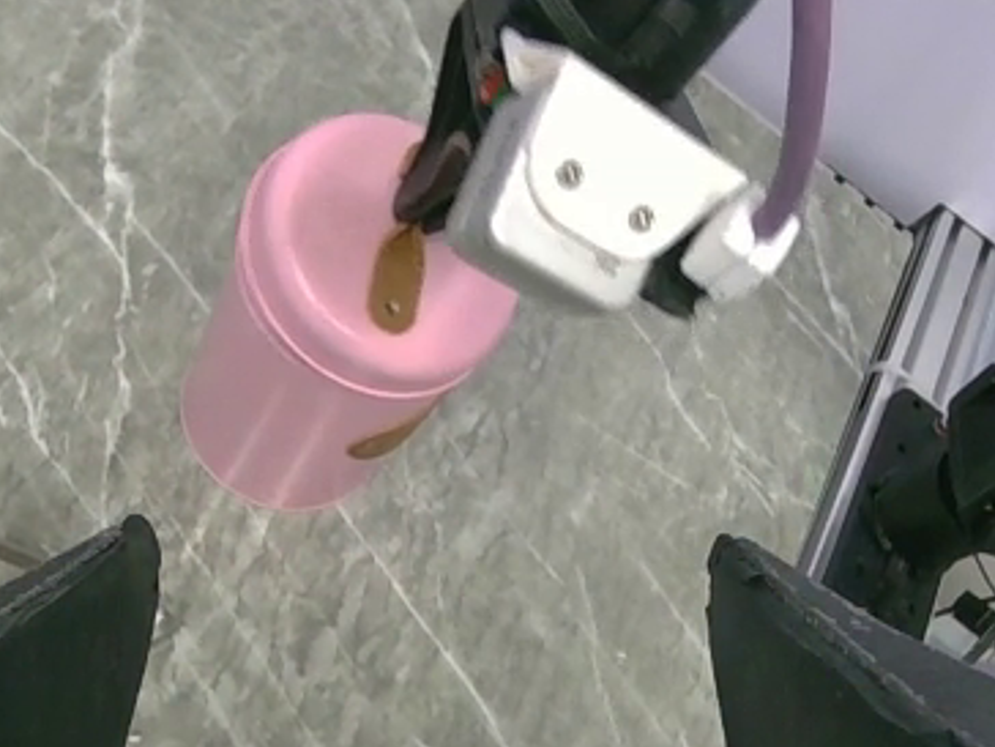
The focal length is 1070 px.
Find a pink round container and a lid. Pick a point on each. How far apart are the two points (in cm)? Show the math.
Pink round container: pixel (302, 392), depth ~ 40.9 cm
Lid: pixel (315, 223), depth ~ 38.1 cm
Gap in the image plane ~ 6.0 cm
Depth gap = 40.9 - 38.1 = 2.8 cm
Straight-line distance = sqrt(gap in the image plane**2 + depth gap**2) = sqrt(6.0**2 + 2.8**2) = 6.6 cm
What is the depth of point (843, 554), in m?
0.637
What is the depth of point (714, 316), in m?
0.684
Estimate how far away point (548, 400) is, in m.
0.607
